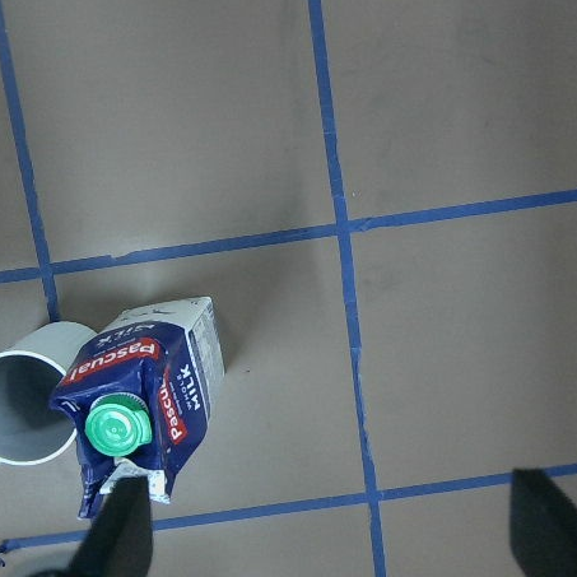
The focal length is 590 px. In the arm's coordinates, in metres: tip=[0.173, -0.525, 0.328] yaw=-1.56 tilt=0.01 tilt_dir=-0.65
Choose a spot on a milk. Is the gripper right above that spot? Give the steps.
Milk: at (142, 404)
Going straight down, the gripper lands at: (294, 301)
Offset right in the image ≈ -0.086 m
Offset up in the image ≈ -0.026 m
Image right, in the arm's axes = (cos(yaw), sin(yaw)) = (cos(-1.56), sin(-1.56)) = (0.011, -1.000)
Image up, in the arm's axes = (-sin(yaw), cos(yaw)) = (1.000, 0.011)
Move = offset right · image right + offset up · image up = -0.086 · (0.011, -1.000) + (-0.026) · (1.000, 0.011) = (-0.027, 0.086) m
Target = tip + move = (0.173, -0.525) + (-0.027, 0.086) = (0.146, -0.439) m
Length of the move = √((-0.027)² + 0.086²) = 0.090 m
Lined up (within 0.02 m)? 0.090 ≥ 0.02, so no
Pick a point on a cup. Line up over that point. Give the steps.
Cup: at (19, 412)
Going straight down, the gripper lands at: (294, 301)
Offset right in the image ≈ -0.218 m
Offset up in the image ≈ -0.077 m
Image right, in the arm's axes = (cos(yaw), sin(yaw)) = (cos(-1.56), sin(-1.56)) = (0.011, -1.000)
Image up, in the arm's axes = (-sin(yaw), cos(yaw)) = (1.000, 0.011)
Move = offset right · image right + offset up · image up = -0.218 · (0.011, -1.000) + (-0.077) · (1.000, 0.011) = (-0.079, 0.217) m
Target = tip + move = (0.173, -0.525) + (-0.079, 0.217) = (0.094, -0.308) m
Length of the move = √((-0.079)² + 0.217²) = 0.231 m
Lined up already (within 0.02 m)? 0.231 ≥ 0.02, so no
